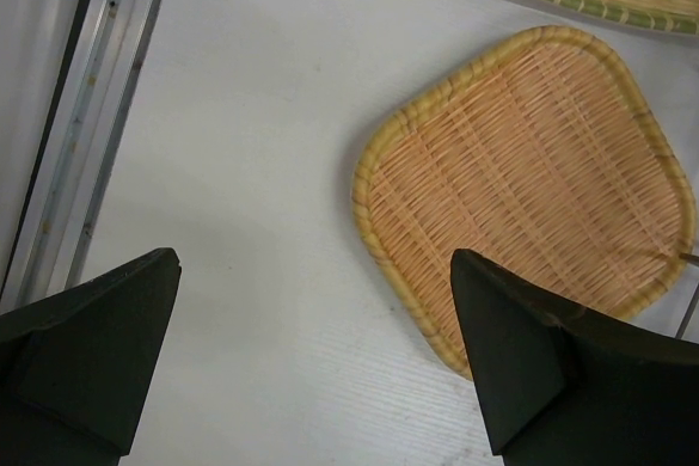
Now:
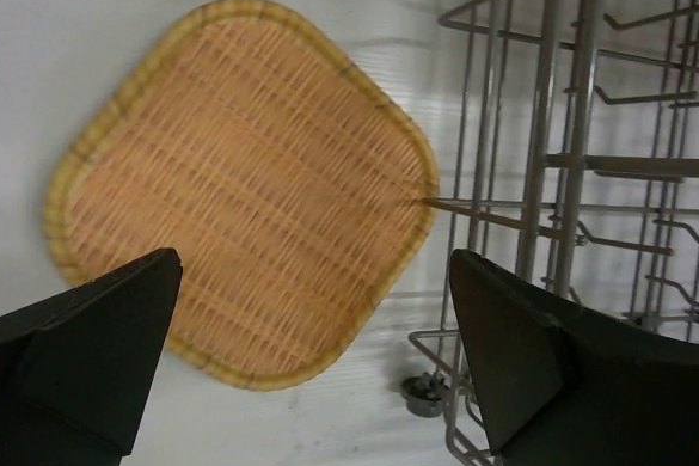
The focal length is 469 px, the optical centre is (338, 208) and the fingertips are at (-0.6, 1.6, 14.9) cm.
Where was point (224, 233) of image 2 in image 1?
[480, 225]
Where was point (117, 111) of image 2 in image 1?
[448, 92]
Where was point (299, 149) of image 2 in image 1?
[568, 173]
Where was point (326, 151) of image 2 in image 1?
[593, 182]
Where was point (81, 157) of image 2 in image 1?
[407, 119]
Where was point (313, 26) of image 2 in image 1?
[626, 69]
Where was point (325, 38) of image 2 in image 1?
[634, 82]
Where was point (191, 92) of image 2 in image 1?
[503, 95]
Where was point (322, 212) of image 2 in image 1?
[569, 236]
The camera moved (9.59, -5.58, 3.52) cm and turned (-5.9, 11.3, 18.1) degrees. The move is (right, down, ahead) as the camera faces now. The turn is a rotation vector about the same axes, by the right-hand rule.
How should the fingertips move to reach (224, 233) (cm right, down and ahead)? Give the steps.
In image 1: (480, 225)
Lens distortion: small
With the camera's turn undone = (480, 225) rotated by (5.9, -11.3, -18.1) degrees = (376, 148)
Parallax in x = 376 − 224 = 152 px
Pixels from centre = 376 − 338 = 38 px
Depth = (focal length × move right − pixels from centre × move ahead) / parallax = (469 × 9.59 − 38 × 3.52) / 152 = (4497.71 − 133.76) / 152 = 4363.95 / 152 = 28.7 cm
Right of the camera = (x − centre x) × depth / focal length = (224 − 338) × 28.7 / 469 = -7.0 cm
Down from the camera = (y − centre y) × depth / focal length = (233 − 208) × 28.7 / 469 = 1.5 cm
Offset = (right, down, depth) − fingertips = (-7.0, 1.5, 28.7) − (-0.6, 1.6, 14.9) = (-6.4, -0.1, 13.8) cm
Would the fingertips close on that exact spot? no
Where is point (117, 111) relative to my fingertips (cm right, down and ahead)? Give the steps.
In image 1: (448, 92)
Lens distortion: small
With the camera's turn undone = (448, 92) rotated by (5.9, -11.3, -18.1) degrees = (308, 28)
Parallax in x = 308 − 117 = 191 px
Pixels from centre = 308 − 338 = -30 px
Depth = (focal length × move right − pixels from centre × move ahead) / parallax = (469 × 9.59 − (-30) × 3.52) / 191 = (4497.71 − (-105.6)) / 191 = 4603.31 / 191 = 24.1 cm
Right of the camera = (x − centre x) × depth / focal length = (117 − 338) × 24.1 / 469 = -11.4 cm
Down from the camera = (y − centre y) × depth / focal length = (111 − 208) × 24.1 / 469 = -5.0 cm
Offset = (right, down, depth) − fingertips = (-11.4, -5.0, 24.1) − (-0.6, 1.6, 14.9) = (-10.8, -6.6, 9.2) cm
Would the fingertips close on that exact spot? no
